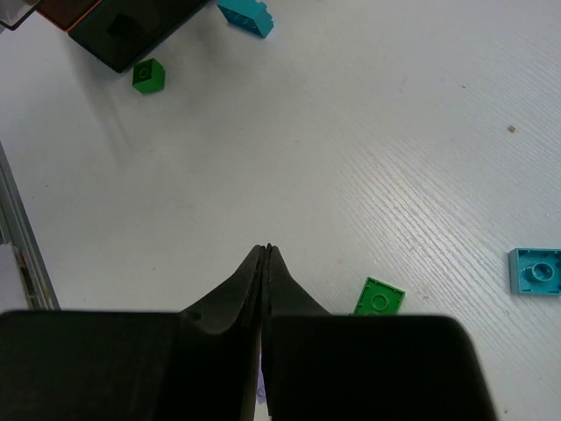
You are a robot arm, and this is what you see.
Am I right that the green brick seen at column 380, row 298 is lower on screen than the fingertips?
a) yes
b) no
a
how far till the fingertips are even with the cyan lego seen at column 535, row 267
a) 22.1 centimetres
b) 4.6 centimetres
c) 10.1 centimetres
b
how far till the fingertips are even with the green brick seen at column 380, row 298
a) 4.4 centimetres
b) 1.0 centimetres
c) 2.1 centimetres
a
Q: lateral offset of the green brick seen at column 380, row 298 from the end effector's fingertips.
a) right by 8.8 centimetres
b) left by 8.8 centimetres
a
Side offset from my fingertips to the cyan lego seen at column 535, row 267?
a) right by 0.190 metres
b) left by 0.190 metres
a
